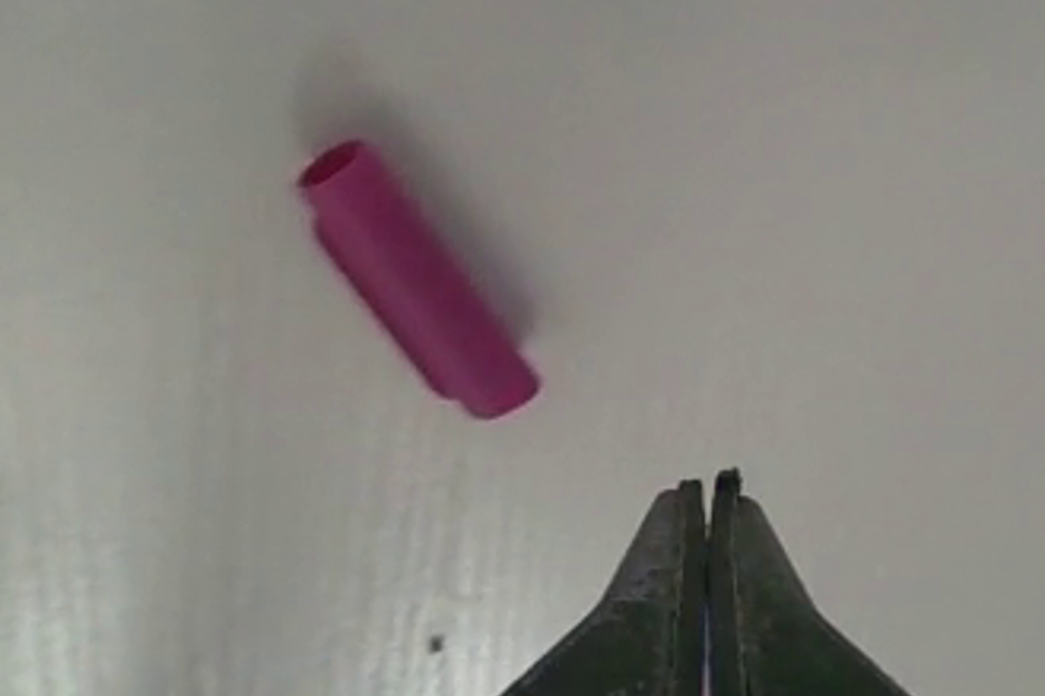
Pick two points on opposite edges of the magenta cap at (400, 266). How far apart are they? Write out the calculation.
True size ≈ 4.2 cm
Edge pixels: (317, 155), (507, 411)
Size in the image = √((507 − 317)² + (411 − 155)²) = 319 px
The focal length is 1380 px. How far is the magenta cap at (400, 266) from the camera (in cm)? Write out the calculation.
Depth = focal length × true size / size in the image = 1380 × 4.2 / 319 = 18.2 cm
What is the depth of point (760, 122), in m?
0.18
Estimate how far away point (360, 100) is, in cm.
17.0
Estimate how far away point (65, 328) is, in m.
0.18
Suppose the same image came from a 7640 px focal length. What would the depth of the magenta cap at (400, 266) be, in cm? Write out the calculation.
Depth = focal length × true size / size in the image = 7640 × 4.2 / 319 = 100.6 cm
